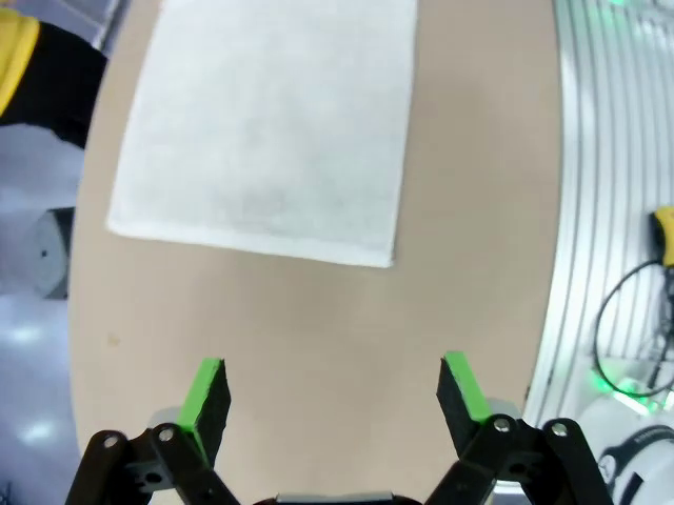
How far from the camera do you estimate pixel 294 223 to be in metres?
0.382

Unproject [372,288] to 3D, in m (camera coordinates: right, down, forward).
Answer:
(0.035, 0.029, 0.368)

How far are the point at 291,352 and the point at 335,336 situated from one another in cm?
5.1

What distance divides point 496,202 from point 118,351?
48.2cm

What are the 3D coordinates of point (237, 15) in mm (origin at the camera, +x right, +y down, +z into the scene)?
(-122, -303, 395)

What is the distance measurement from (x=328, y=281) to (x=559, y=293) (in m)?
0.319

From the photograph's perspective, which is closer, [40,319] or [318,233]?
[318,233]

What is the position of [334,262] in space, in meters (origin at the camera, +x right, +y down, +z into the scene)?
(-0.001, 0.003, 0.375)

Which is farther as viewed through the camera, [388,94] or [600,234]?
[600,234]

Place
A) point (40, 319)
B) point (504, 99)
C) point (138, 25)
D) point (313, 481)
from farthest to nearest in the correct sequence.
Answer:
point (40, 319) > point (138, 25) > point (313, 481) > point (504, 99)

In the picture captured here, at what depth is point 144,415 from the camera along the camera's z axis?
0.428 m

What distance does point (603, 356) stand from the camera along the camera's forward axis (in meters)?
0.437

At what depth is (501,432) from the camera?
0.291ft

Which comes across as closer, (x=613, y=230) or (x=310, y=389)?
(x=310, y=389)

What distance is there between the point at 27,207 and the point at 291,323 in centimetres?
201.6

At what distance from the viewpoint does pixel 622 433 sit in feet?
1.119

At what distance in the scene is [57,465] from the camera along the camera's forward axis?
5.270ft

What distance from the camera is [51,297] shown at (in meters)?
1.065

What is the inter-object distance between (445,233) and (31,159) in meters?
2.185

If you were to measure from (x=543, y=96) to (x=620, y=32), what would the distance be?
13.39 inches

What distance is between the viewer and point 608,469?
321 mm

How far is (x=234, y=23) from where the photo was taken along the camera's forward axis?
396 millimetres

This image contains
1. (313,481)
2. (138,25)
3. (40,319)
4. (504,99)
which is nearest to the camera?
(504,99)
